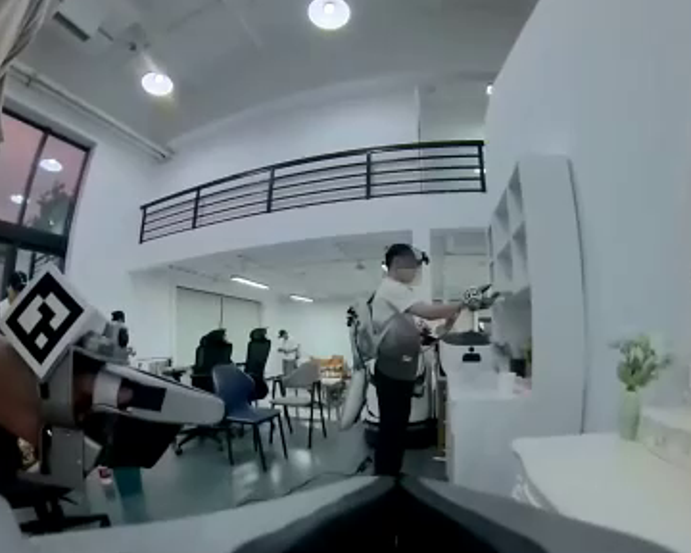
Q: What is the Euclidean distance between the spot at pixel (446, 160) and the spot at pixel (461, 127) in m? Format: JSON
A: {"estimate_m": 0.91}
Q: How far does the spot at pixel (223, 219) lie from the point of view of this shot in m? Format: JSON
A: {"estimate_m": 4.99}
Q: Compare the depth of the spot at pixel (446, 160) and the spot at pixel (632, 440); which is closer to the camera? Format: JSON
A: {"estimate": "spot at pixel (632, 440)"}
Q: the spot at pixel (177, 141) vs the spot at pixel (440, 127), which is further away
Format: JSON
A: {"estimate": "spot at pixel (177, 141)"}
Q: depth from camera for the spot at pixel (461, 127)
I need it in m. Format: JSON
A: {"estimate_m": 4.24}
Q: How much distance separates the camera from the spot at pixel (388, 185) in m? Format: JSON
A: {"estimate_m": 4.07}
